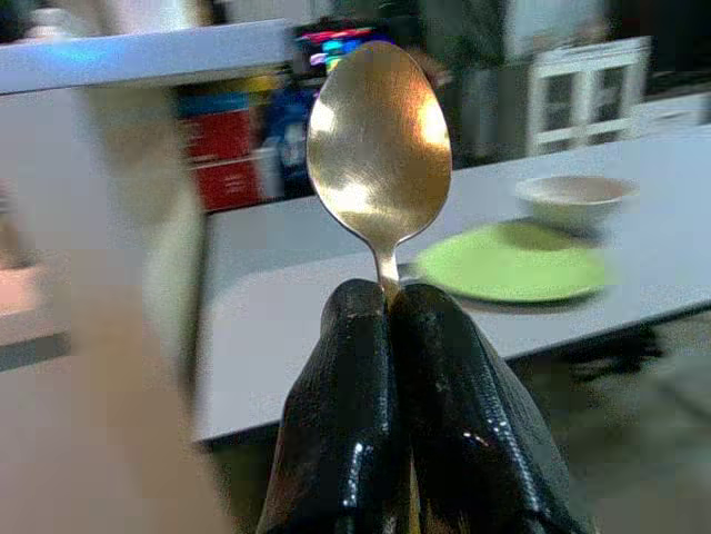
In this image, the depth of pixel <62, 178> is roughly 385 mm.
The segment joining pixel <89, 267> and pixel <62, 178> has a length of 84 mm.
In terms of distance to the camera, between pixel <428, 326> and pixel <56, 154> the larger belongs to pixel <56, 154>.
